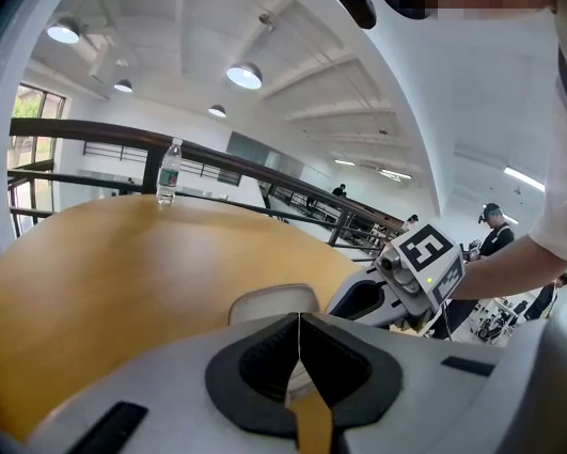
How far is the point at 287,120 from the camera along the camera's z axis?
5.601 metres

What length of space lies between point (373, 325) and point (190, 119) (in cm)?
660.8

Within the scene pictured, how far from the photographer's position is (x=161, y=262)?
0.266m

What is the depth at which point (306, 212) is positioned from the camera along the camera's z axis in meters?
5.317

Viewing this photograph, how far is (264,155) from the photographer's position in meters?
6.008

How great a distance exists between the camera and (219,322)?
0.668 feet

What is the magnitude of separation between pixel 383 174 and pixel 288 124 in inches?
163.46

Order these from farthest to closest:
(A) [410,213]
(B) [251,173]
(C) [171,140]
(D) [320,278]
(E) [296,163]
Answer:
(E) [296,163]
(A) [410,213]
(B) [251,173]
(C) [171,140]
(D) [320,278]

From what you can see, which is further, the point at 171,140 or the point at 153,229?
the point at 171,140

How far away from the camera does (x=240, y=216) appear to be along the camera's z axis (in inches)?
26.39

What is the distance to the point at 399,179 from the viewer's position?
5054 millimetres

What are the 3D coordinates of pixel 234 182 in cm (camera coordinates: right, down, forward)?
(-177.3, -161.4, 565.5)

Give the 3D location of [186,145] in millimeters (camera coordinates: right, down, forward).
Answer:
(-404, -335, 586)

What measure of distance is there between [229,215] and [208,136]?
5.954 metres

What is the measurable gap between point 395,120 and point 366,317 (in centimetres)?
468.3

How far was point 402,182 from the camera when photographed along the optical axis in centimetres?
505.5

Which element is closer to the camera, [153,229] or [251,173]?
[153,229]
